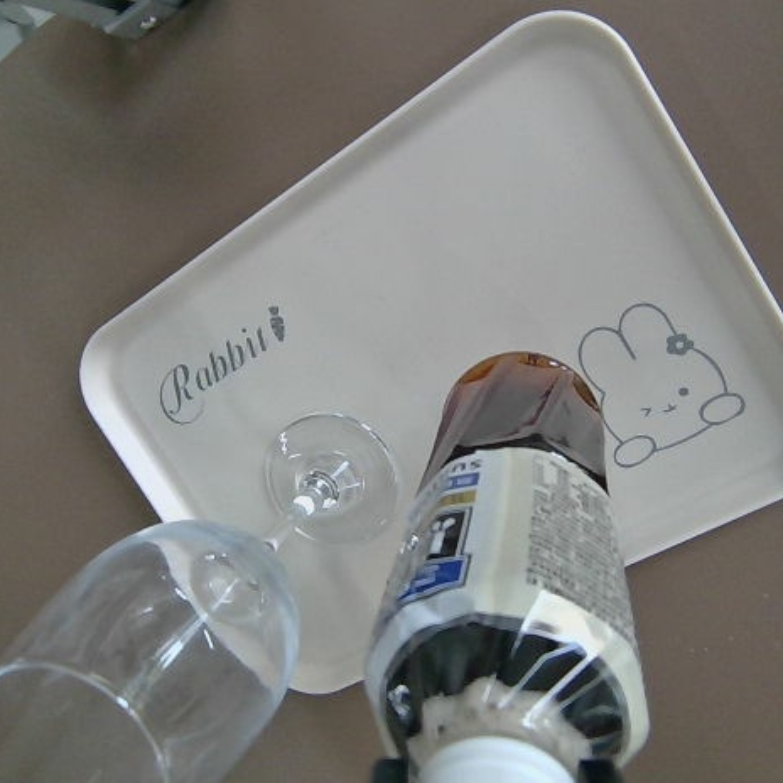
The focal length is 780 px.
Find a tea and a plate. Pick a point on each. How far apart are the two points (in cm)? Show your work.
Tea: at (513, 530), depth ≈ 16.1 cm
Plate: at (559, 193), depth ≈ 32.9 cm
Difference in the image plane ≈ 11.5 cm
Depth difference = 32.9 − 16.1 = 16.8 cm
Total distance = √(difference in the image plane² + depth difference²) = √(11.5² + 16.8²) = 20.4 cm
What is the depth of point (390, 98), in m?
0.337
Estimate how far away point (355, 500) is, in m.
0.388
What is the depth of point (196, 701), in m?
0.219
